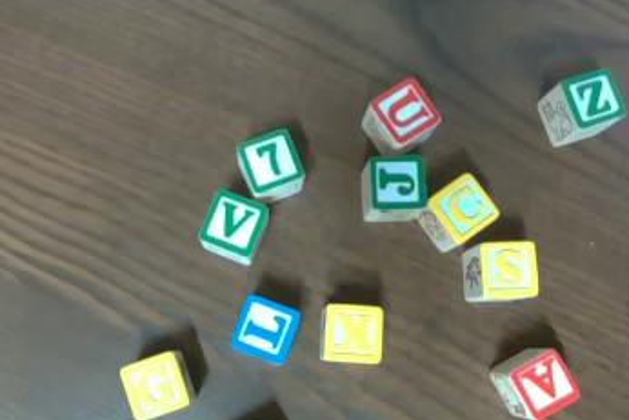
open gripper how much for the pale-yellow-topped cube @ (353, 320)? [metres] -> 0.032 m, roughly.
Width of the pale yellow cube @ (502, 280) please. [metres] -> Approximately 0.039 m.
